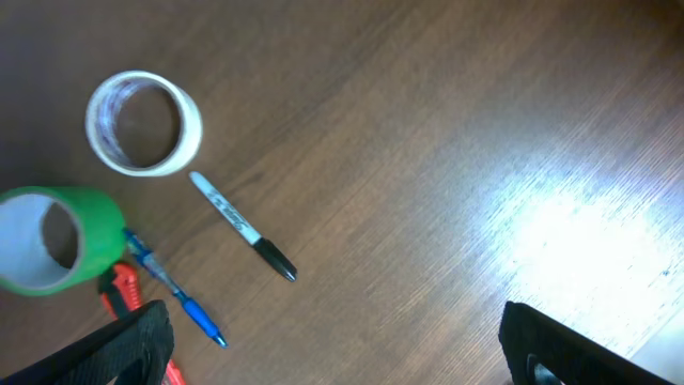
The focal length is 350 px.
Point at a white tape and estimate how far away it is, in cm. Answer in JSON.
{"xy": [126, 81], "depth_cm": 30.2}
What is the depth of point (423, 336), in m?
0.329
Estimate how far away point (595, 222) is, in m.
0.324
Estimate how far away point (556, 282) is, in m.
0.326
